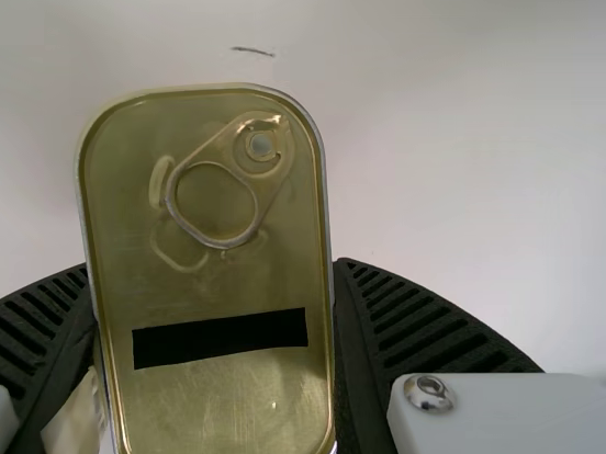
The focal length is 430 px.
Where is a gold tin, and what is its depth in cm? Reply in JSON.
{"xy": [222, 413], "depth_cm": 10.4}
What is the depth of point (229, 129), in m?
0.100
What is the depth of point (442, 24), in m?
0.249
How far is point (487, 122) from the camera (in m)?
0.266
